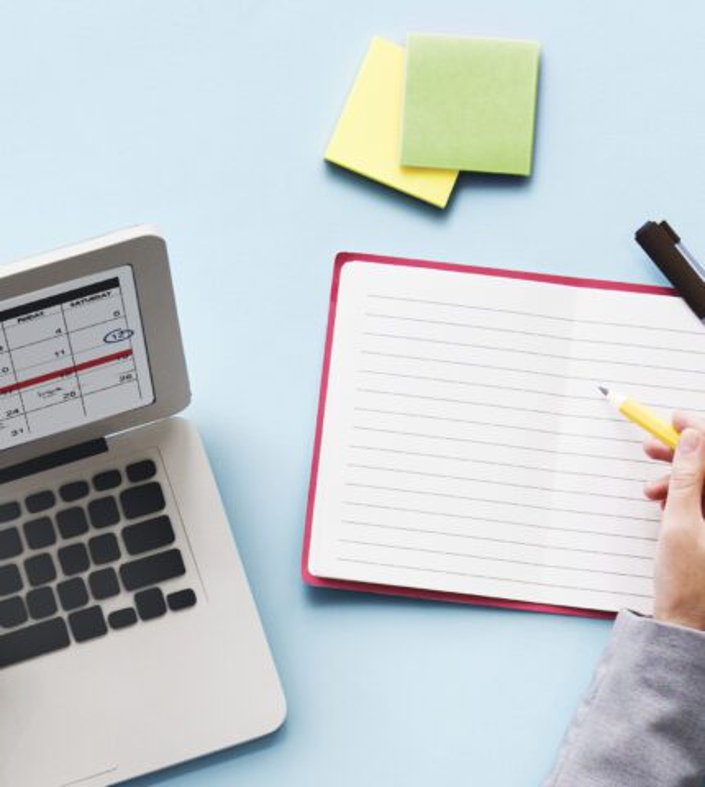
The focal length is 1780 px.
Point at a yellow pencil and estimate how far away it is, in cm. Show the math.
Pixel: (643, 417)
Edges: (599, 386), (677, 443)
Apparent size = √((677 − 599)² + (443 − 386)²) = 97 px
Real size ≈ 5.4 cm
Distance from the camera = focal length × real size ÷ apparent size = 1780 × 5.4 ÷ 97 = 99.1 cm
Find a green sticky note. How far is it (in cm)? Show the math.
Pixel: (469, 104)
Edges: (453, 36), (487, 171)
Apparent size = √((487 − 453)² + (171 − 36)²) = 139 px
Real size ≈ 8.0 cm
Distance from the camera = focal length × real size ÷ apparent size = 1780 × 8.0 ÷ 139 = 102.4 cm
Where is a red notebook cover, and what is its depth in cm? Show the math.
Pixel: (322, 417)
Edges: (404, 594), (466, 266)
Apparent size = √((466 − 404)² + (594 − 266)²) = 334 px
Real size ≈ 18.4 cm
Distance from the camera = focal length × real size ÷ apparent size = 1780 × 18.4 ÷ 334 = 98.1 cm
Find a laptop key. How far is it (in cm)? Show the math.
Pixel: (151, 569)
Edges: (120, 577), (182, 559)
Apparent size = √((182 − 120)² + (577 − 559)²) = 65 px
Real size ≈ 3.5 cm
Distance from the camera = focal length × real size ÷ apparent size = 1780 × 3.5 ÷ 65 = 95.8 cm
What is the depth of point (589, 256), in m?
1.03
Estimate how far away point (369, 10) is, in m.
1.05
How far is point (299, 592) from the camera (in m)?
0.99
